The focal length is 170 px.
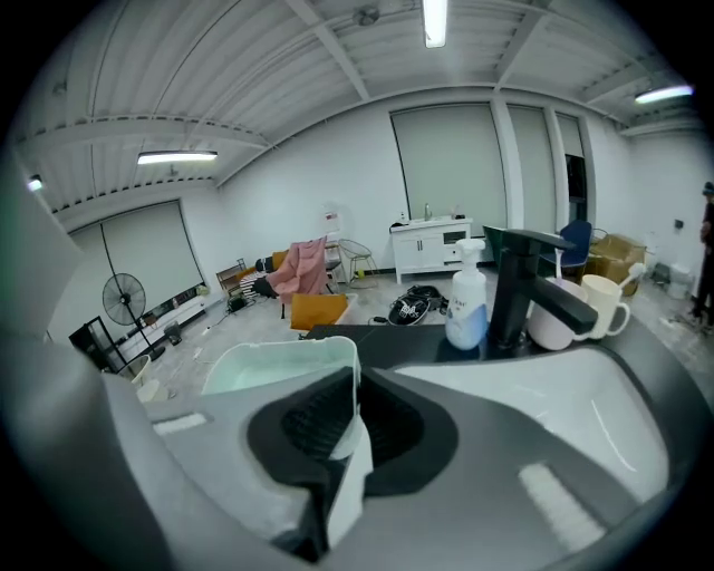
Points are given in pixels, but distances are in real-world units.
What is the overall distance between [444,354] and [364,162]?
286.9cm

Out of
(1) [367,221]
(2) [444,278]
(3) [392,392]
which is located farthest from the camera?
(1) [367,221]

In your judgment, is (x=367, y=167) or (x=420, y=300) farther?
(x=367, y=167)

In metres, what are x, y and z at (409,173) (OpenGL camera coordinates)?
(0.763, 1.722, -2.228)

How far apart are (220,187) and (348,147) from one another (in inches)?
134.19

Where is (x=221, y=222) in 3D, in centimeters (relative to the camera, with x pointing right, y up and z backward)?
(-338.7, 156.4, -329.1)

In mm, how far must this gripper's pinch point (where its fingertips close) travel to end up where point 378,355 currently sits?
201

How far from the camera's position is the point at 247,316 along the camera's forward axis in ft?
7.77

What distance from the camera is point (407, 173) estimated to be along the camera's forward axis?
2.24 m

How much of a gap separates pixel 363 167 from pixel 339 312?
224.8cm

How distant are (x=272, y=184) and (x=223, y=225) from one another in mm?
1822

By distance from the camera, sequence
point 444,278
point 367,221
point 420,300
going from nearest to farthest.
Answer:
point 420,300
point 444,278
point 367,221

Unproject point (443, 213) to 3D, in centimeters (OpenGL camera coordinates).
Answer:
(128.8, 112.3, -232.3)

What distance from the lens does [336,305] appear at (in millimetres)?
1539

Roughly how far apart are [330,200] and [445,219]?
184.1cm

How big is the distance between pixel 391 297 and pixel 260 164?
11.746 feet

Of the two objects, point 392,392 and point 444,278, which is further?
point 444,278

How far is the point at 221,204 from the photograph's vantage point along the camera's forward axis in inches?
127.26

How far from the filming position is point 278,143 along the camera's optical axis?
2325mm

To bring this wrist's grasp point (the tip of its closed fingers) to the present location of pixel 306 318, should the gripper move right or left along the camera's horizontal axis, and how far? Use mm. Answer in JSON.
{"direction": "left", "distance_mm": 438}

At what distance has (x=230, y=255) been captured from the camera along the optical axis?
139.58 inches

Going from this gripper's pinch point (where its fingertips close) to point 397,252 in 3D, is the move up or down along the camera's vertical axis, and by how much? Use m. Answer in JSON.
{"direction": "up", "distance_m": 0.499}

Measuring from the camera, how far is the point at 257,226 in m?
3.22

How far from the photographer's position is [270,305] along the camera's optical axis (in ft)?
8.53

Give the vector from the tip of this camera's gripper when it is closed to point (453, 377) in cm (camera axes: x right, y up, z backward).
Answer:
(14.6, -8.2, -10.6)

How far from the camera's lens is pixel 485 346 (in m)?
0.24
